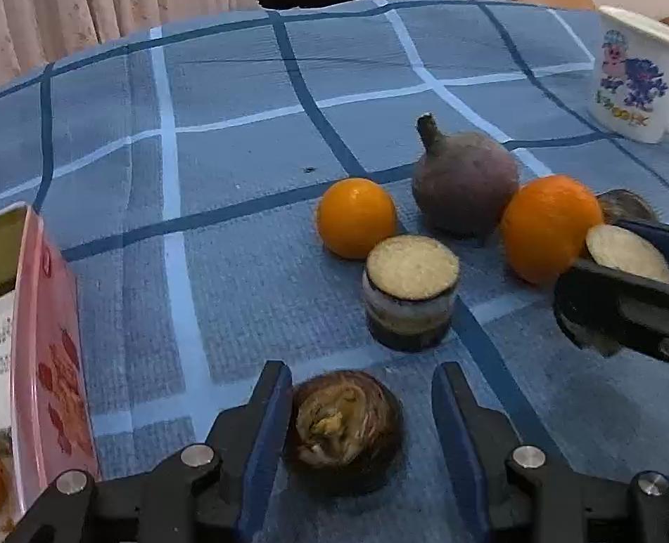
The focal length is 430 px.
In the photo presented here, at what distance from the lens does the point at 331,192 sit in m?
0.183

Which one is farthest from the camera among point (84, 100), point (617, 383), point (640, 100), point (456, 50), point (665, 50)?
point (456, 50)

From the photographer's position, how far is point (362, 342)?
0.163m

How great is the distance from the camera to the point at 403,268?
149mm

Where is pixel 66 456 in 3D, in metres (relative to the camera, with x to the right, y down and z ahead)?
(-0.087, 0.059, 0.110)

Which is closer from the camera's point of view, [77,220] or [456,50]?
[77,220]

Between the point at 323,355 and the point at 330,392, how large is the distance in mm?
36

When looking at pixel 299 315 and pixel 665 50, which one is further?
pixel 665 50

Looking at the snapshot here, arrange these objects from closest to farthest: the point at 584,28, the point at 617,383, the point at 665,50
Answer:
the point at 617,383, the point at 665,50, the point at 584,28

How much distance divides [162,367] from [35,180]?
0.728 ft

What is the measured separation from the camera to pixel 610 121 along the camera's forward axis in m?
0.286

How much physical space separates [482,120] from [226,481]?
0.284m

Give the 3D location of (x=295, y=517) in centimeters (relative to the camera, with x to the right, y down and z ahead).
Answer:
(-1.3, 7.5, 11.6)

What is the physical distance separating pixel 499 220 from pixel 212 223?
139 mm

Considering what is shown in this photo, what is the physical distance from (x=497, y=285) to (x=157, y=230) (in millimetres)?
169

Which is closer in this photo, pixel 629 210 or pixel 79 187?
pixel 629 210

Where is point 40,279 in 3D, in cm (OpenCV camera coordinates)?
(-11.8, 0.4, 14.5)

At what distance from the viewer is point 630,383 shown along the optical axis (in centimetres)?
13.8

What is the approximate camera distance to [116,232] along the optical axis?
0.214 m

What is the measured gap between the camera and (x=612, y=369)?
14.4 cm

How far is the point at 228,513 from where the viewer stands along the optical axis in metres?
0.068

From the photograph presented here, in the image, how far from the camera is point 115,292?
0.604ft

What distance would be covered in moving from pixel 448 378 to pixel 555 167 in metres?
0.196
